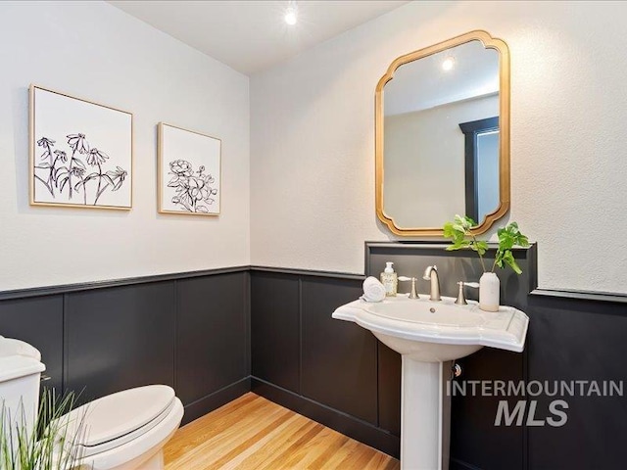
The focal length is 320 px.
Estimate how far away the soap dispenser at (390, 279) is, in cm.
170.0
